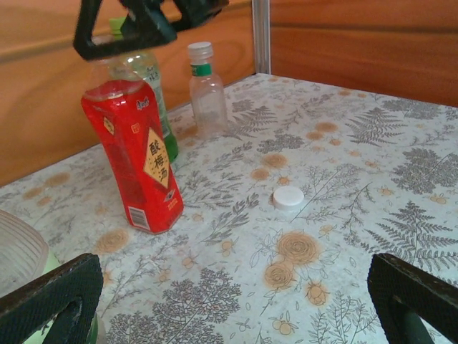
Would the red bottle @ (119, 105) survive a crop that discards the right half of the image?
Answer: Yes.
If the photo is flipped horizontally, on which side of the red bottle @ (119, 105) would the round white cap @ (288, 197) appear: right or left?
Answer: Left.
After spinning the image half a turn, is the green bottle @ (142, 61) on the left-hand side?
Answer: No.
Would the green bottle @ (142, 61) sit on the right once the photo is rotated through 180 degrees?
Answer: Yes.
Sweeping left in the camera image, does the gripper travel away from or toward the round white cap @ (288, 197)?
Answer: Away from.
